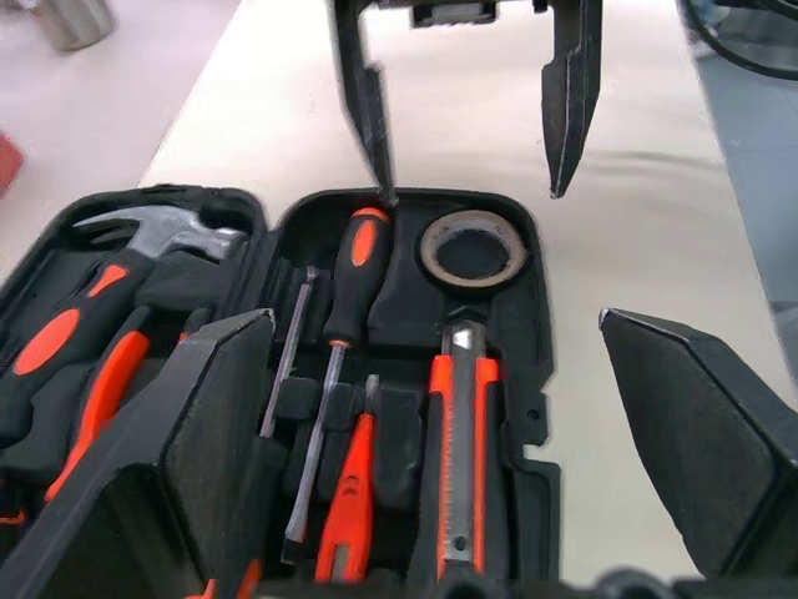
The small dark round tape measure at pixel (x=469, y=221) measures 5.3cm across.
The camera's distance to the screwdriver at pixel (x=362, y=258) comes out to 25.4cm.
